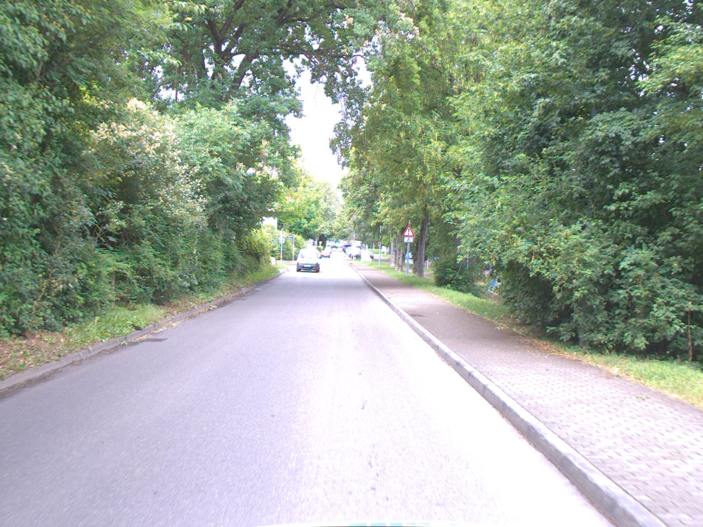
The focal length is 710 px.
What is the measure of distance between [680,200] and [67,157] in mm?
9185

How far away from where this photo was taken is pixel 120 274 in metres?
15.2

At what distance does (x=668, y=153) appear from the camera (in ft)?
33.4

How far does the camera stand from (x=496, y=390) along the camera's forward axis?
8048mm

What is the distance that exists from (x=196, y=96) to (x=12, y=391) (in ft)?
51.6

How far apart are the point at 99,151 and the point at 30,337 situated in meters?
3.36

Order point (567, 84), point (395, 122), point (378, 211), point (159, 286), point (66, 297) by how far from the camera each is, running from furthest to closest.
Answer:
point (378, 211) → point (395, 122) → point (159, 286) → point (66, 297) → point (567, 84)

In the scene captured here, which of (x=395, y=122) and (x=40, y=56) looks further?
(x=395, y=122)

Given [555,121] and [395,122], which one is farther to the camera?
[395,122]

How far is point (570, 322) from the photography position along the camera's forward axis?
13246 millimetres

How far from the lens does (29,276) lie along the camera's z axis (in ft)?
33.0

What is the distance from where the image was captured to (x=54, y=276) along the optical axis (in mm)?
10980

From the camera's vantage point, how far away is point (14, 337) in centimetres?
1032

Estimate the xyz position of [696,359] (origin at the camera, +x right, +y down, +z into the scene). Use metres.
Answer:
(5.54, 1.46, 11.30)

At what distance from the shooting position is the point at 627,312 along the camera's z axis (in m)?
11.1

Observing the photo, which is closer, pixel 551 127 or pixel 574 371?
pixel 574 371

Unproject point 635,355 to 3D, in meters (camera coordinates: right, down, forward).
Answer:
(4.29, 1.33, 10.63)

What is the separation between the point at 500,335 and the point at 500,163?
3.21 meters

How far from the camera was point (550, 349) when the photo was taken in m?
11.8

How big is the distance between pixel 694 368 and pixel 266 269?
36.4 meters

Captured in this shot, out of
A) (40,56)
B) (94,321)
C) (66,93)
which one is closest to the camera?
(40,56)

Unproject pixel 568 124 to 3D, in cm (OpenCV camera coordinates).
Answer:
(432, -264, 1401)

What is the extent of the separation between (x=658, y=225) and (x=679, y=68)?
3.34 meters
